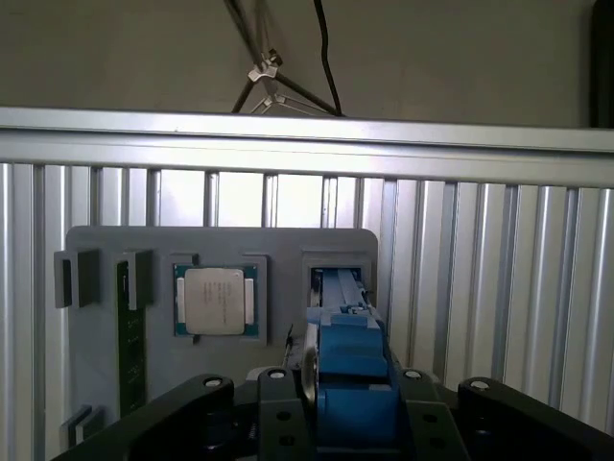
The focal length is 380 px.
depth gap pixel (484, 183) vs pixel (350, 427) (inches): 6.1
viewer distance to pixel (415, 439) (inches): 3.0
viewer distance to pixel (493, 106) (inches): 41.0
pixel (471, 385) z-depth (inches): 4.0
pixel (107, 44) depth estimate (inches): 41.3
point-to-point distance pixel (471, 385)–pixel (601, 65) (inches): 49.3
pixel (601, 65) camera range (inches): 39.1
